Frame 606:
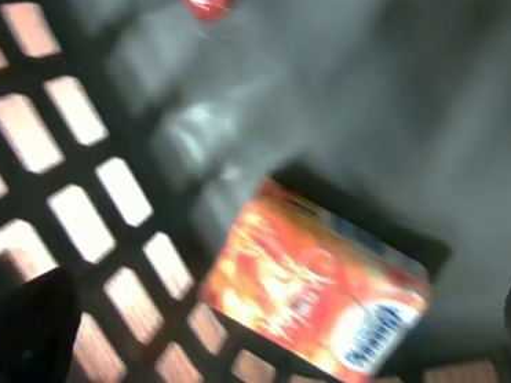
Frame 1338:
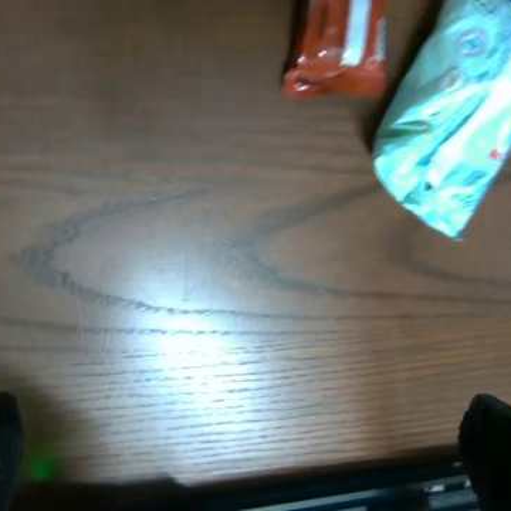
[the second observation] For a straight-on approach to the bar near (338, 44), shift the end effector 4.8 cm to the right and 6.6 cm up.
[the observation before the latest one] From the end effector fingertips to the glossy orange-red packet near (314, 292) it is 6.8 cm.
